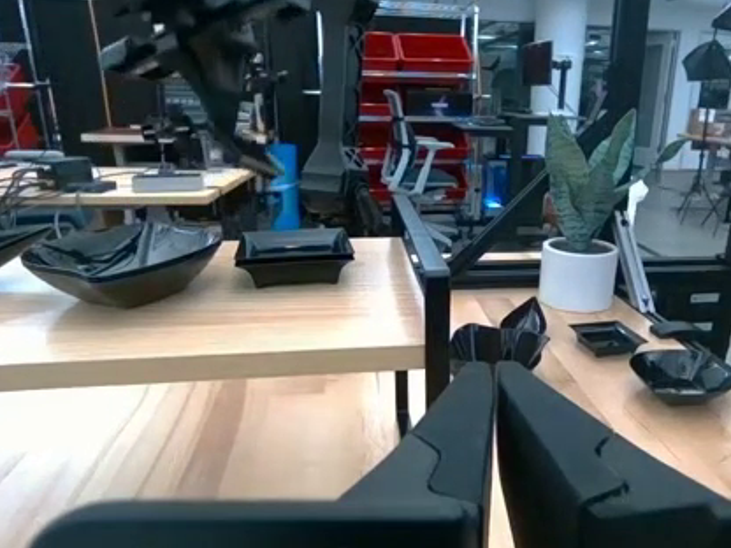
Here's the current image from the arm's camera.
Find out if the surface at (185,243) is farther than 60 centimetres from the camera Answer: Nope.
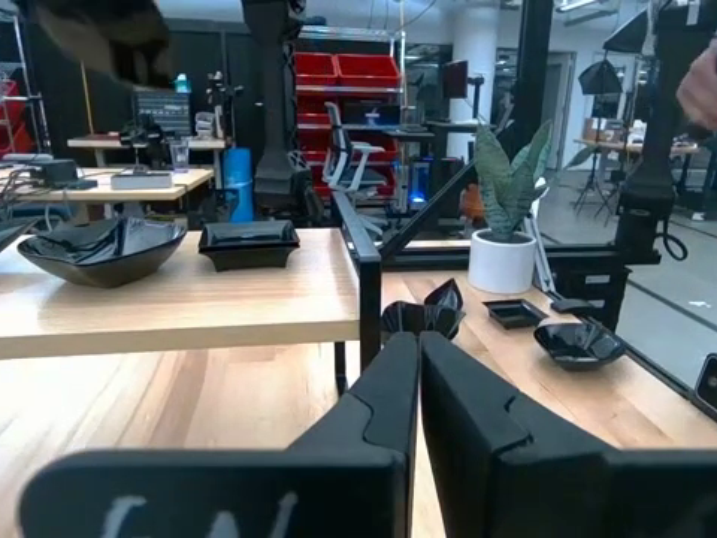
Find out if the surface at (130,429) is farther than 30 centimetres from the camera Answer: Yep.
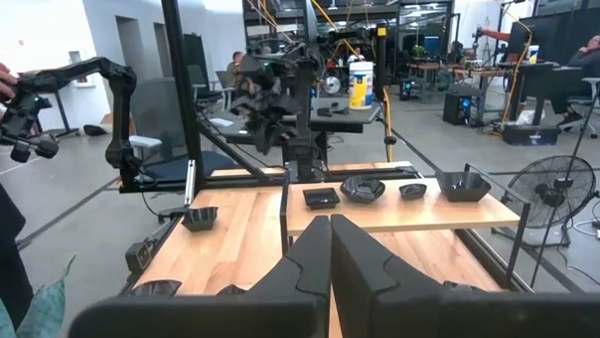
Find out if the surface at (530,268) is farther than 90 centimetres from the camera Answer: Yep.
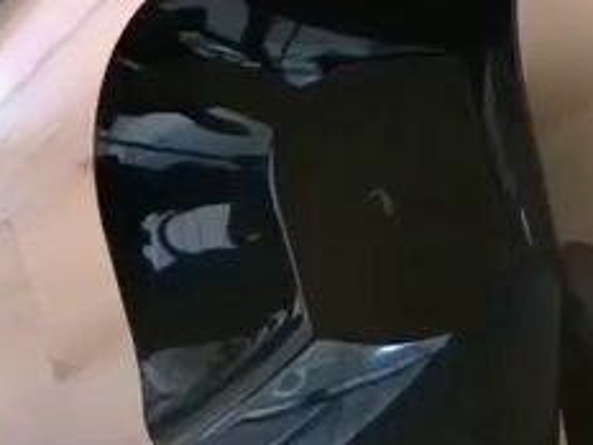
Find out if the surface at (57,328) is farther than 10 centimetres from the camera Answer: Yep.
